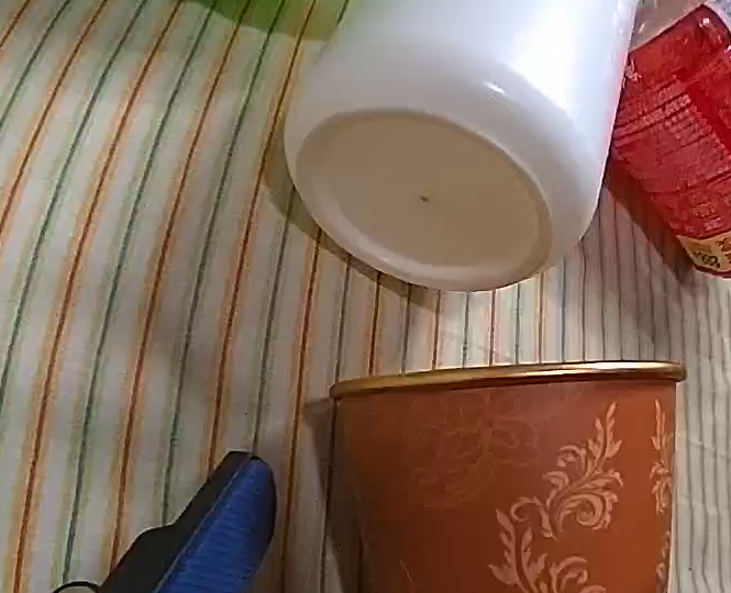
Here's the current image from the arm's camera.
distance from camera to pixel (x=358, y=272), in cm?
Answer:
16.9 centimeters
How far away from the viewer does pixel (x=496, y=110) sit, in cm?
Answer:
11.7 centimeters
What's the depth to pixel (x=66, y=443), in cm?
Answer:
12.1 centimeters
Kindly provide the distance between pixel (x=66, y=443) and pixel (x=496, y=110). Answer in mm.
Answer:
102 millimeters
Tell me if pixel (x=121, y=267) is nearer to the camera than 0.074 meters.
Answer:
No
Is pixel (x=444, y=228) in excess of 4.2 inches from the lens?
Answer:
Yes
